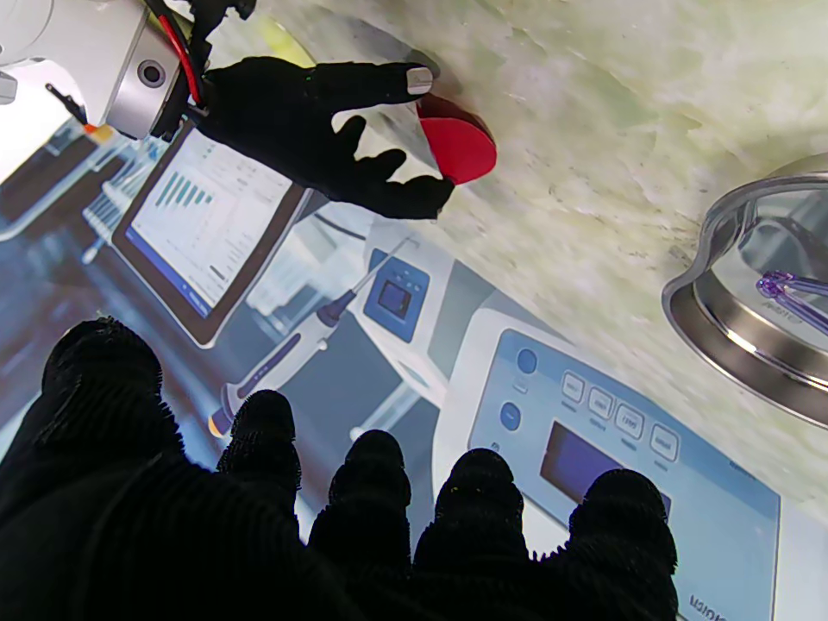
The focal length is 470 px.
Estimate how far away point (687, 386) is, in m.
0.41
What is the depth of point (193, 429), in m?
0.73
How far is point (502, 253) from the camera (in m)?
0.48
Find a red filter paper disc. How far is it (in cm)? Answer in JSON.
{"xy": [458, 146], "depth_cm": 31.3}
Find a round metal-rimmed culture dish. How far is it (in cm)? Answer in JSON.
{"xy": [745, 336], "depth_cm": 26.1}
